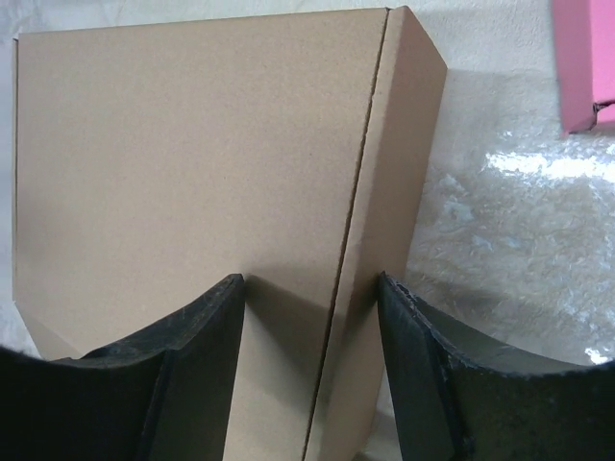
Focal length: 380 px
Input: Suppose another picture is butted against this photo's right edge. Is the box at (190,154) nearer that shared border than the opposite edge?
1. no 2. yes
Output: 1
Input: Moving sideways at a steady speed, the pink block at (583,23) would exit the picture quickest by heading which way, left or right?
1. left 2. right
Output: 2
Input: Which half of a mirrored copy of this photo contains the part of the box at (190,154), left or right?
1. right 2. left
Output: 1
